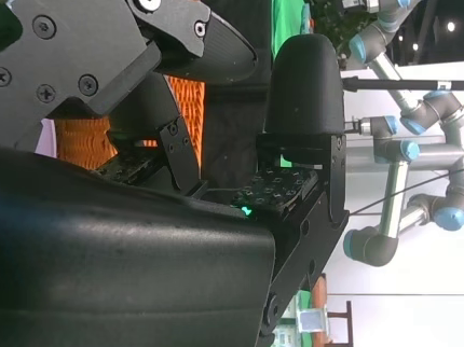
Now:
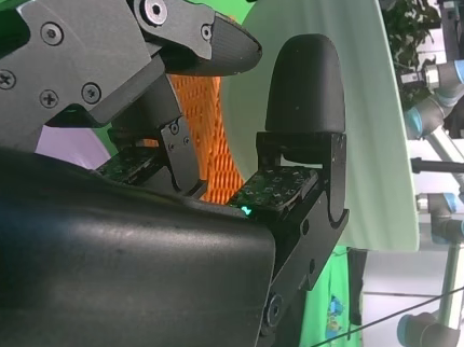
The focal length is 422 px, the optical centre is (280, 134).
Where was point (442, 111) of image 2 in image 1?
[385, 38]
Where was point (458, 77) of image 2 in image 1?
[397, 0]
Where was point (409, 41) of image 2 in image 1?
out of view
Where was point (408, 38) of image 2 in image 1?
out of view
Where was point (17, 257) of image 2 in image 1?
on the gripper
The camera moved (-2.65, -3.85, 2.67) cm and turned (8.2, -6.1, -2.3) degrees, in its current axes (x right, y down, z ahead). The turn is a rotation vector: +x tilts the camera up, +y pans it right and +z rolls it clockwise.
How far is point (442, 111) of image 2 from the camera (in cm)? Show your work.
Same point in image 1: (385, 38)
Lens distortion: small
With the camera's turn undone = (385, 38) rotated by (-8.2, 6.1, 2.3) degrees = (434, 103)
Disparity in x = 434 − 442 = -8 px, too small to triangulate
Estimated depth ≈ 165.2 cm
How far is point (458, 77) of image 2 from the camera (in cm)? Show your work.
Same point in image 1: (397, 0)
Lens distortion: small
With the camera's turn undone = (397, 0) rotated by (-8.2, 6.1, 2.3) degrees = (446, 66)
Disparity in x = 446 − 458 = -12 px
Pixels from centre = 446 − 280 = 166 px
Depth = (focal length × move right − pixels from centre × move ahead) / disparity = (422 × (-2.65) − 166 × 2.67) / (-12) = (-1118.3 − 443.22) / (-12) = -1561.52 / (-12) = 130.1 cm
